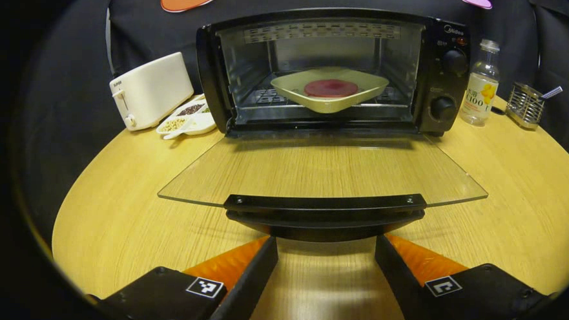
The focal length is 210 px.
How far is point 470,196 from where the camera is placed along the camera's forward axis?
0.491ft

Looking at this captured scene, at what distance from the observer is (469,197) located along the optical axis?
0.486 ft

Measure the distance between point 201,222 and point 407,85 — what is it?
11.90 inches

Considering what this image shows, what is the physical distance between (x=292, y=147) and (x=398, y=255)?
0.200 metres

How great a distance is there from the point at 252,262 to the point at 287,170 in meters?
0.140

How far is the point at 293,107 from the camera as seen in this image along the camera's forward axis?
253 mm

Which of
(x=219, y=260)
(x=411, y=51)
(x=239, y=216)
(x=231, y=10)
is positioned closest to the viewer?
(x=219, y=260)

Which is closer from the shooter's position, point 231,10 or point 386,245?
point 386,245

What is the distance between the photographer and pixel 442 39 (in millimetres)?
133

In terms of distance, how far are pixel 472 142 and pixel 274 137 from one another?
30.3 centimetres

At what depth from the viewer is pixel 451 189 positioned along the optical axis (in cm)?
16.5

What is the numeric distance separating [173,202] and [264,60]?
31.1cm

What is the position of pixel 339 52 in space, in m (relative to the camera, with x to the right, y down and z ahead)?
(0.110, -0.270, 0.387)

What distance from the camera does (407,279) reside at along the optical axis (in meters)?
0.073

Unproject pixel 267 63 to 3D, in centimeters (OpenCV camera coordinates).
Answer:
(-4.3, -21.3, 36.4)

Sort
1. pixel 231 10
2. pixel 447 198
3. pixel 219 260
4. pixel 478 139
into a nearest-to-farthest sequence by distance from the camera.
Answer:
pixel 219 260 < pixel 447 198 < pixel 478 139 < pixel 231 10

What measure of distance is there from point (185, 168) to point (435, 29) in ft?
1.193

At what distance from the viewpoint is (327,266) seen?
0.139 metres

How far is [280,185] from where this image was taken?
0.716 ft

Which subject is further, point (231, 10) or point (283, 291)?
point (231, 10)

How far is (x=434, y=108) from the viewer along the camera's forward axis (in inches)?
7.48

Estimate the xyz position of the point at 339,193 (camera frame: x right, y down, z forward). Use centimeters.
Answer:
(5.3, 3.8, 19.6)

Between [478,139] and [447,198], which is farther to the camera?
[478,139]
